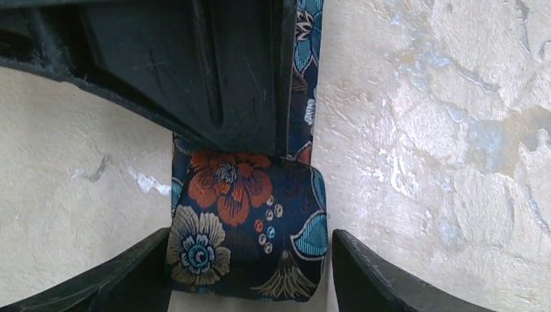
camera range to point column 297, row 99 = 15.9 cm
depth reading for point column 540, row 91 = 18.0 cm
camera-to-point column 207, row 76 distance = 10.0 cm
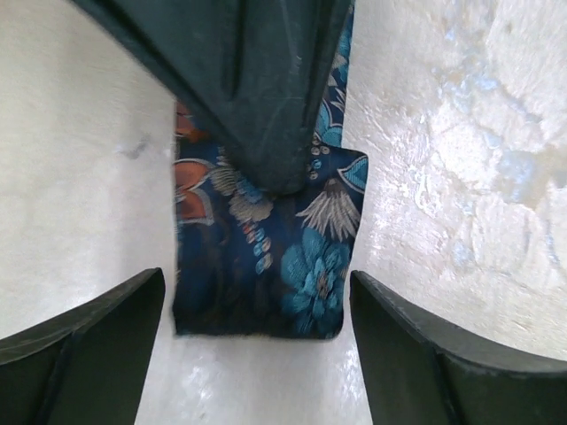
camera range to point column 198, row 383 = 16.9 cm
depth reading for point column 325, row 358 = 17.3 cm
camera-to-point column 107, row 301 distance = 10.4 cm
